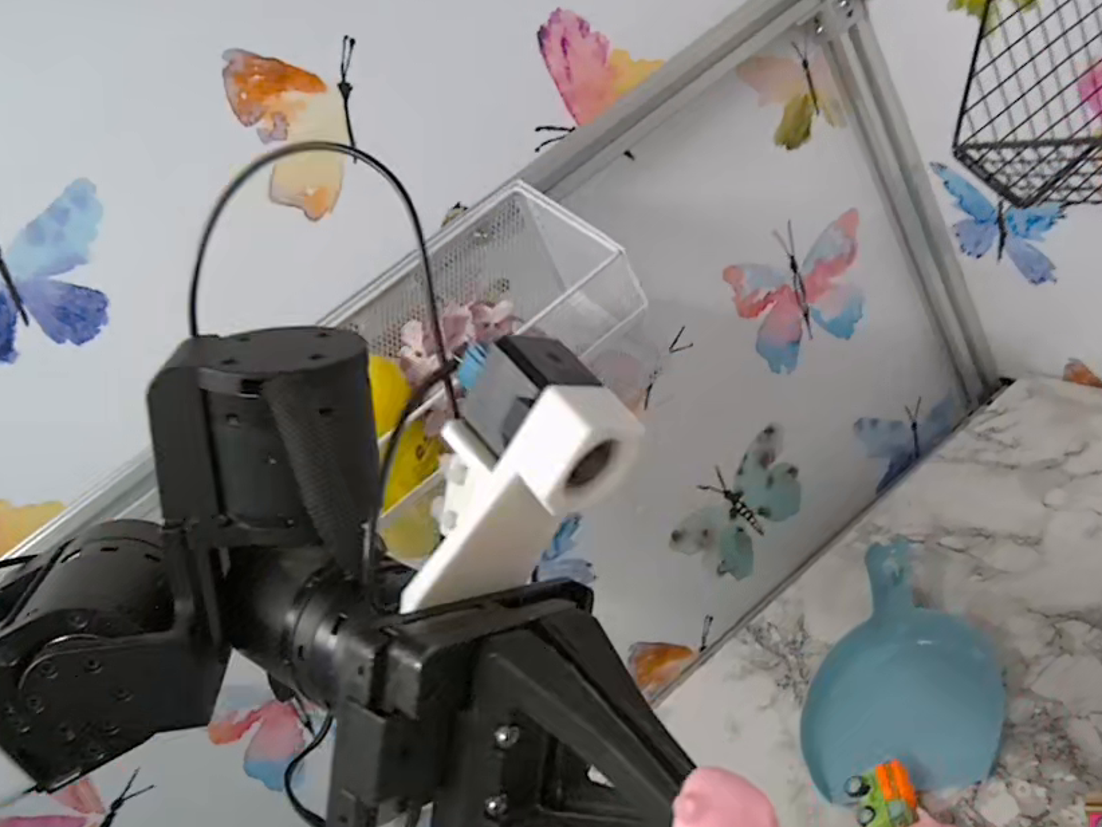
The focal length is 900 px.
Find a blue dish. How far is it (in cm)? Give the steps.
Position in the image: (909, 682)
Edge pixels: (816, 677), (994, 656)
Size in the image = √((994 - 816)² + (677 - 656)²) = 179 px
Actual size ≈ 12.8 cm
Depth = focal length × actual size / size in the image = 900 × 12.8 / 179 = 64.4 cm
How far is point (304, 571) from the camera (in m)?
0.293
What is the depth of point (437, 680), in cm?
24.4
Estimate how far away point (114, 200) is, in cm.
61.5
